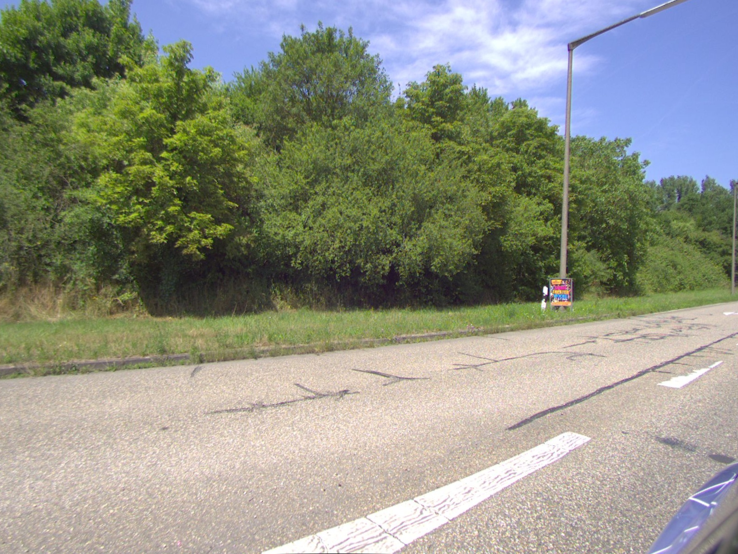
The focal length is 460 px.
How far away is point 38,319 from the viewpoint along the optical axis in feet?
37.2

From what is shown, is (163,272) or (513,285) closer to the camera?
(163,272)

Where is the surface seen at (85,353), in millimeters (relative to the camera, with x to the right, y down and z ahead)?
(-4203, 1095, 6505)

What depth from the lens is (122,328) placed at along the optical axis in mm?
8989

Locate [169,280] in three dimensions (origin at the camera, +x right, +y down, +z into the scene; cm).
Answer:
(-588, 12, 1309)

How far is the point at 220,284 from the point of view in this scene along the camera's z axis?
15384 mm

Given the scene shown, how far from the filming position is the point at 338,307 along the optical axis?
53.3 feet

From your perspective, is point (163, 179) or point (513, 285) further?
point (513, 285)

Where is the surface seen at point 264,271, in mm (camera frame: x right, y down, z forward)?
(-3662, -198, 15740)

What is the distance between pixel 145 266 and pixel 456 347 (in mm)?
9740

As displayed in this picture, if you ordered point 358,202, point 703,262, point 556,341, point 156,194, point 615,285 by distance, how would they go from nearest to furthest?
point 556,341
point 156,194
point 358,202
point 615,285
point 703,262

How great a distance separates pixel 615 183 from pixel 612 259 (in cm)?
543

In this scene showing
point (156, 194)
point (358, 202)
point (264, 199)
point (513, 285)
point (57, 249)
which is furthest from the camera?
point (513, 285)

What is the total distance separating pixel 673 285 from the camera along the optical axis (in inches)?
1559

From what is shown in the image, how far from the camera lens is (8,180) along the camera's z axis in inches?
505

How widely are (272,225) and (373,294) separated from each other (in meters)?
4.93

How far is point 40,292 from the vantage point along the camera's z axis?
39.1 ft

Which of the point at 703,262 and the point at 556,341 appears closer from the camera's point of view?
the point at 556,341

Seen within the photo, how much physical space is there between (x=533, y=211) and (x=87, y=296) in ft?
59.2

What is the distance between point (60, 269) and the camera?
39.8 feet

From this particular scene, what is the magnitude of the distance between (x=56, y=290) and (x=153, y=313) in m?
2.64

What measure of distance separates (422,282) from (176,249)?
9.64 m

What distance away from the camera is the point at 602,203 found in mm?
30768
